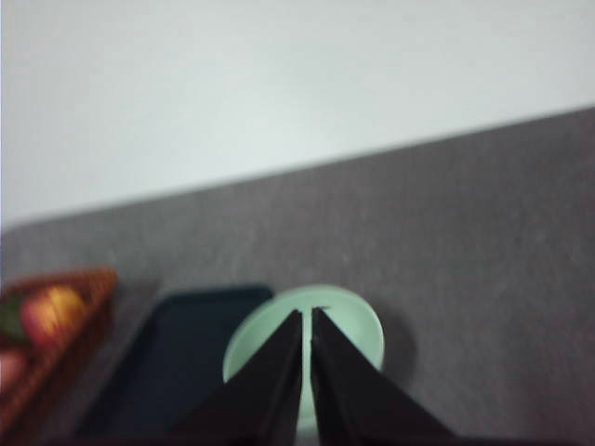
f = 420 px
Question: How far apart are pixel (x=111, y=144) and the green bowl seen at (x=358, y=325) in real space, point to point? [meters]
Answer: About 0.641 m.

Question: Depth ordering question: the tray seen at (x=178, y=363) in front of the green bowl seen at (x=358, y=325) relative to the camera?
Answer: no

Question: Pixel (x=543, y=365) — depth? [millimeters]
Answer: I'd say 334 mm.

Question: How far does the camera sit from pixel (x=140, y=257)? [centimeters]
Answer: Close to 65.9 cm.

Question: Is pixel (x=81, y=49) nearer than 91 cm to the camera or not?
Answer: yes

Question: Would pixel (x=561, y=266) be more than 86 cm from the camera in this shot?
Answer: no

